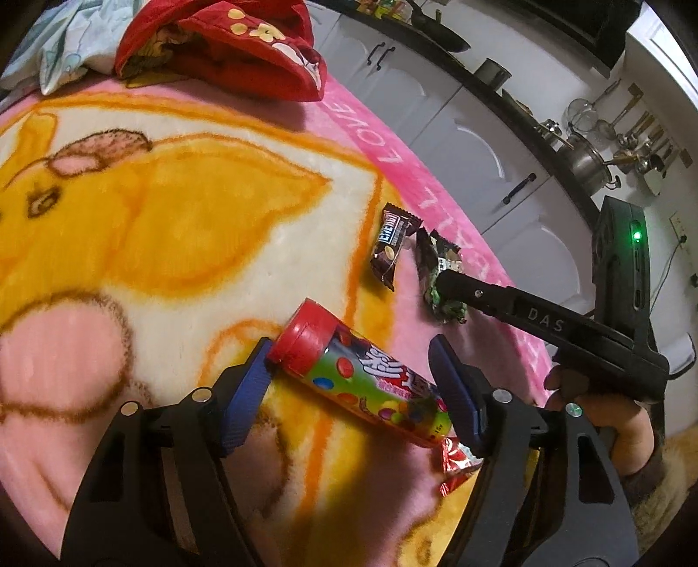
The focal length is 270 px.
[INFO] greater camera distance (the spot at (x=454, y=131), the spot at (x=172, y=124)): The spot at (x=454, y=131)
[INFO] which nearer the spot at (x=501, y=395) vs the spot at (x=237, y=87): The spot at (x=501, y=395)
[INFO] camera depth of the spot at (x=416, y=59): 70 centimeters
[INFO] 3D dist the spot at (x=172, y=124) to the spot at (x=237, y=87): 8 centimeters
[INFO] the spot at (x=429, y=283) depth from viewpoint: 19 centimeters
[INFO] depth of the spot at (x=502, y=166): 62 centimeters
[INFO] distance between the spot at (x=502, y=166) and the spot at (x=416, y=59): 51 centimeters
[INFO] distance the spot at (x=429, y=283) to the spot at (x=501, y=395): 12 centimeters
